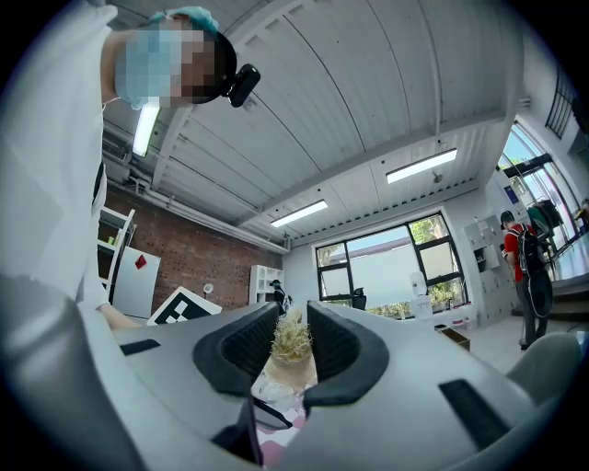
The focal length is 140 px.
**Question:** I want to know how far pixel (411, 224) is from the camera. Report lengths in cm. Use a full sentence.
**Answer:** In camera coordinates, pixel (411, 224) has a depth of 284.0 centimetres.

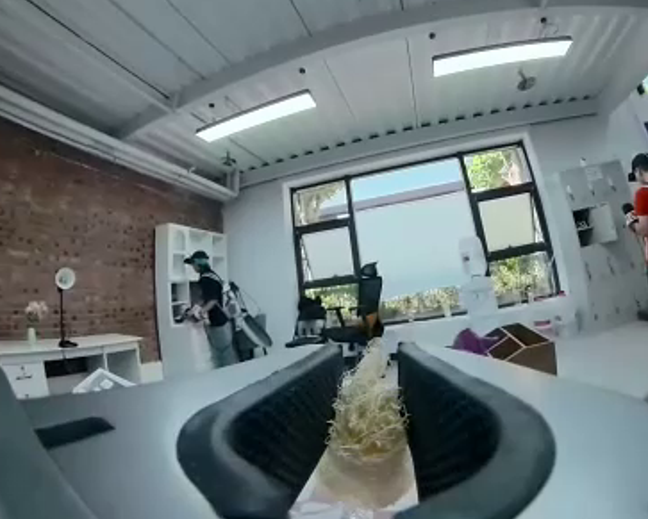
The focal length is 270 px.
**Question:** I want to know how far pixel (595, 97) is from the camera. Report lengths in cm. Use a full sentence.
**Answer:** In camera coordinates, pixel (595, 97) has a depth of 214.6 centimetres.

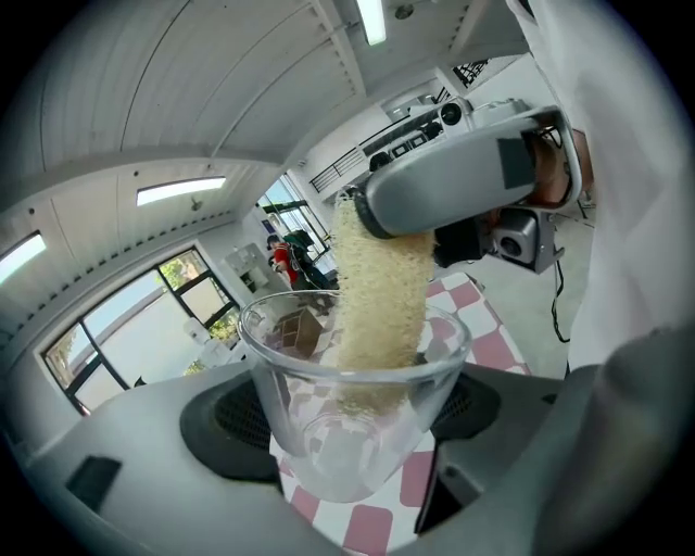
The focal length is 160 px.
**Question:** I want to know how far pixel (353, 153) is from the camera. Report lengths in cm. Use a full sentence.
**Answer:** In camera coordinates, pixel (353, 153) has a depth of 679.0 centimetres.

